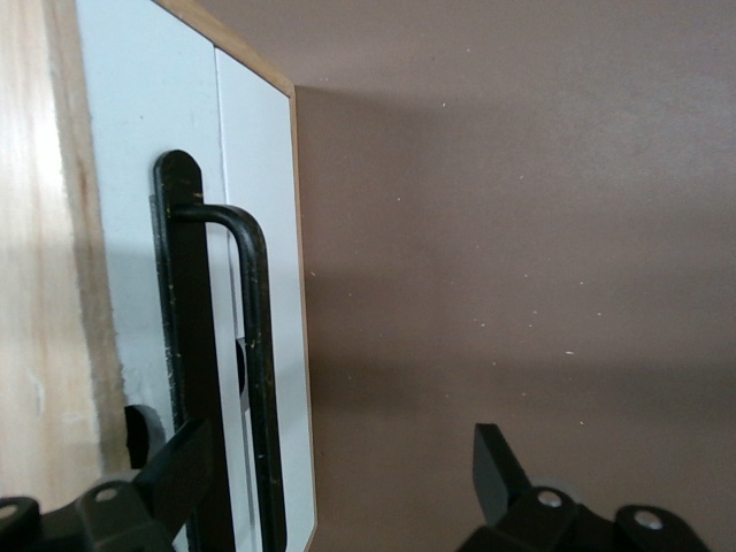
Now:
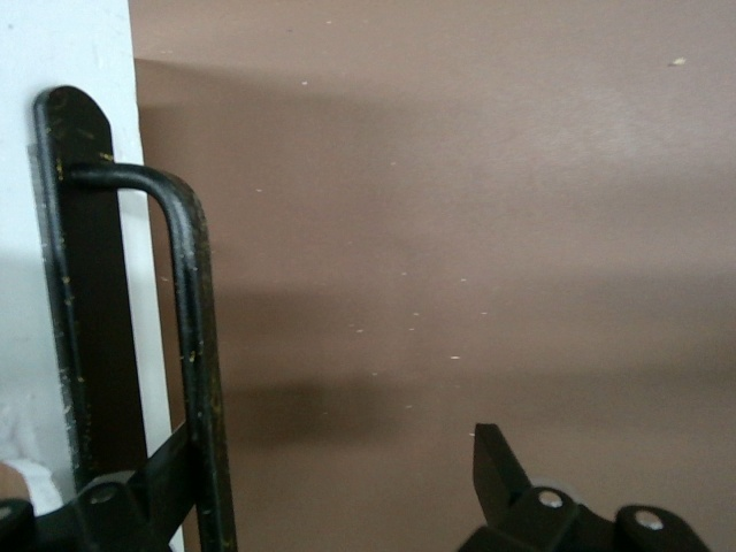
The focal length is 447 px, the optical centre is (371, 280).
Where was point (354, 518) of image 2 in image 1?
[467, 489]
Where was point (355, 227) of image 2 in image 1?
[483, 233]
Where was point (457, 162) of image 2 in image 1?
[580, 177]
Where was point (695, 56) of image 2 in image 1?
out of view
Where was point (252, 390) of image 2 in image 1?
[383, 372]
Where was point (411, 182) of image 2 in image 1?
[536, 194]
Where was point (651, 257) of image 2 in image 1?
out of view
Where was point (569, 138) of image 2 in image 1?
[693, 154]
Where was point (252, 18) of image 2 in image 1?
[398, 49]
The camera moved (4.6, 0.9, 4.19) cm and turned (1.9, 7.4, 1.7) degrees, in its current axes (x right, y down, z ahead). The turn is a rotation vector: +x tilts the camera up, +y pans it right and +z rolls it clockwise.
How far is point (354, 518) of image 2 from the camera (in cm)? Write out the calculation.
Match in image 1: (467, 489)
Lens distortion: small
With the camera's turn undone = (467, 489) rotated by (-1.9, -7.4, -1.7) degrees = (415, 501)
Shift in x = 415 - 354 = 61 px
Pixels from centre = 415 - 371 = 44 px
Depth = (focal length * move right - pixels from centre * move ahead) / shift = (447 * 4.6 - 44 * 4.19) / 61 = (2056.2 - 184.36) / 61 = 1871.84 / 61 = 30.7 cm
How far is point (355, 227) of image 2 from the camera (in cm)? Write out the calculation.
Match in image 1: (483, 233)
Lens distortion: small
With the camera's turn undone = (483, 233) rotated by (-1.9, -7.4, -1.7) degrees = (422, 247)
Shift in x = 422 - 355 = 67 px
Pixels from centre = 422 - 371 = 51 px
Depth = (focal length * move right - pixels from centre * move ahead) / shift = (447 * 4.6 - 51 * 4.19) / 67 = (2056.2 - 213.69) / 67 = 1842.51 / 67 = 27.5 cm
